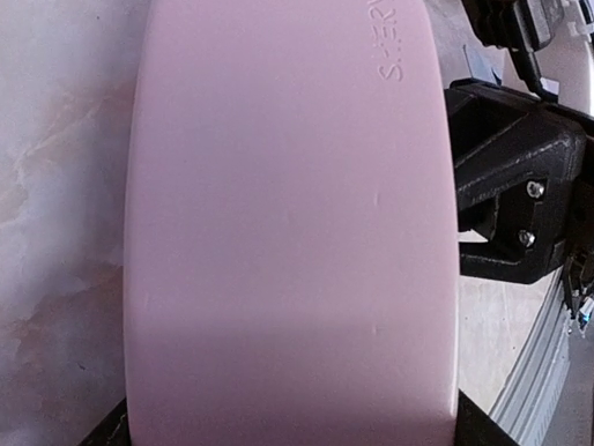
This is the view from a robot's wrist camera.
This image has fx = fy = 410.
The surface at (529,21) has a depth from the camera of 0.11m.
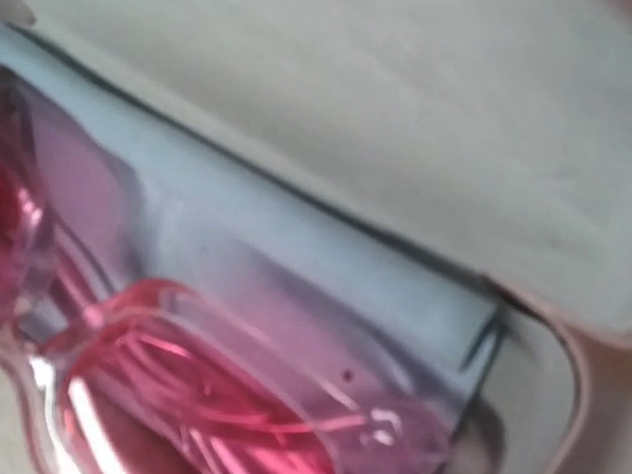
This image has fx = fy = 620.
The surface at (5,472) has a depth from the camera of 0.15m.
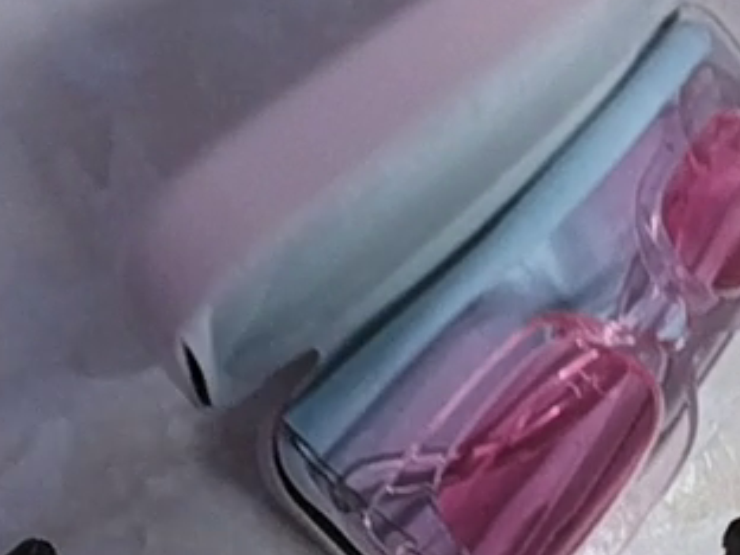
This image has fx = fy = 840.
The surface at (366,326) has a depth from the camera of 0.16m.
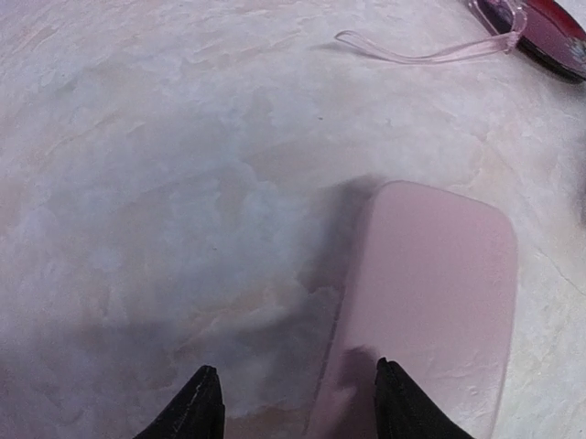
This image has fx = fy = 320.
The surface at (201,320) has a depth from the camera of 0.13m.
